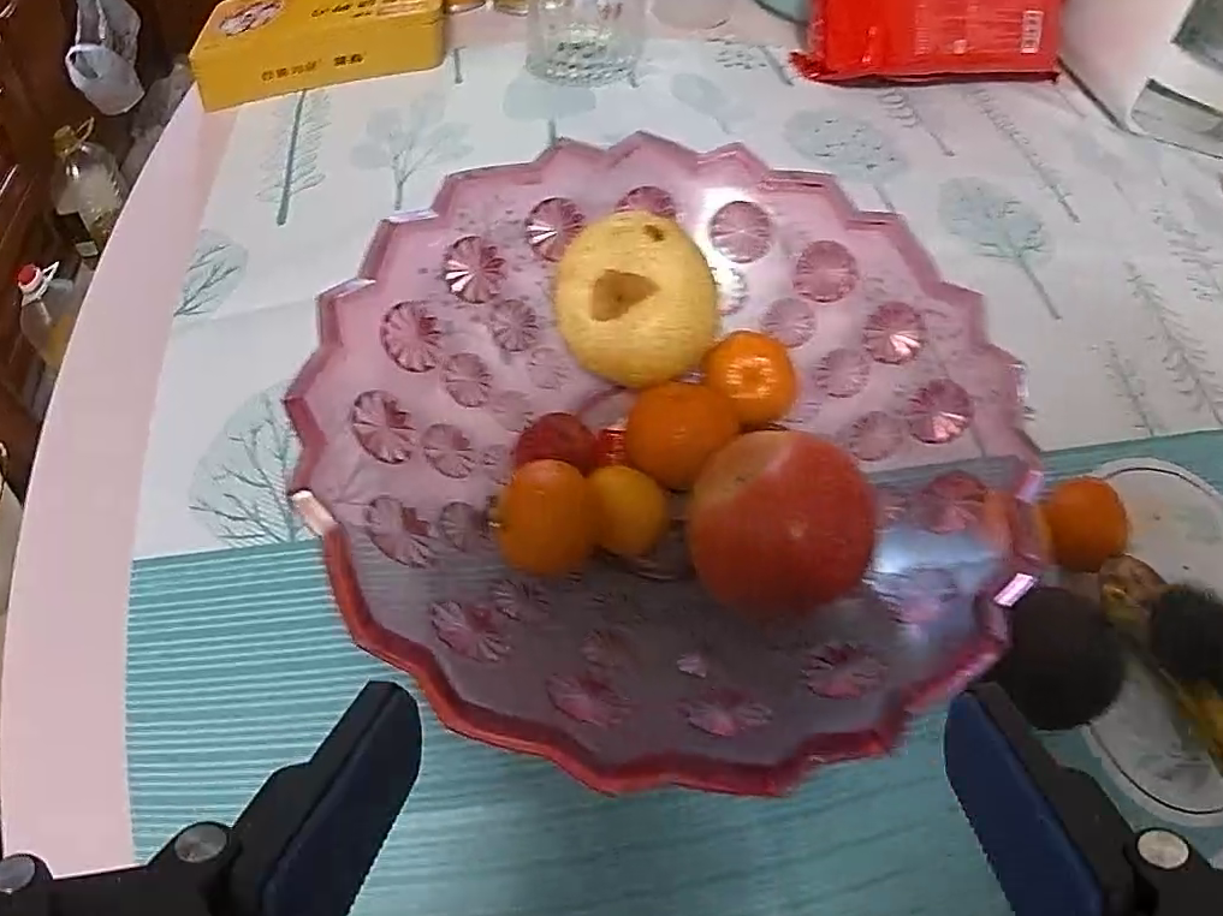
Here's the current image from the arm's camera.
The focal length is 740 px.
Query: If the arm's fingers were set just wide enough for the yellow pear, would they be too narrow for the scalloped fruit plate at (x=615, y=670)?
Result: yes
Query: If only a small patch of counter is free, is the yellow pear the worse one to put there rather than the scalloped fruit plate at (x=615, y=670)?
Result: no
